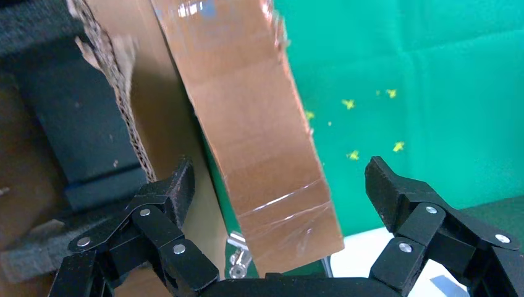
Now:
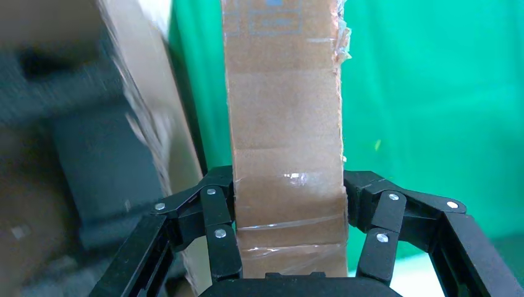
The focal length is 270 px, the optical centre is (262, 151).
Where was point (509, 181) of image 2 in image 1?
out of view
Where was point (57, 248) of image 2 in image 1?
[43, 209]
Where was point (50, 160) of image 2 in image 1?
[25, 115]
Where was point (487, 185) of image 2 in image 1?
[515, 139]
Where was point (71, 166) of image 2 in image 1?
[51, 122]
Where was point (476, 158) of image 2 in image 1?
[505, 109]
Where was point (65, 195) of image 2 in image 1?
[46, 154]
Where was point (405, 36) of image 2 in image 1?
out of view
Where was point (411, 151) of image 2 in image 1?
[432, 101]
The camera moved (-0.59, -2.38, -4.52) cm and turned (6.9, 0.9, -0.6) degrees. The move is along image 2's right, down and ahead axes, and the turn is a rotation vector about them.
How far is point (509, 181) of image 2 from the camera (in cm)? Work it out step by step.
In image 1: out of view, so can't triangulate
Depth ≈ 47.5 cm
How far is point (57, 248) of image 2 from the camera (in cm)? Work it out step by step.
In image 1: (43, 209)
Lens distortion: small
With the camera's turn undone = (43, 209) rotated by (-6.9, -0.9, 0.6) degrees = (27, 243)
Parallax in x = 27 - 57 = -30 px
Pixels from centre = 27 - 262 = -235 px
Depth = (focal length · move right - pixels from centre · move ahead) / parallax = (270 · (-0.59) - (-235) · (-4.52)) / (-30) = (-159.3 - 1062.2) / (-30) = -1221.5 / (-30) = 40.7 cm
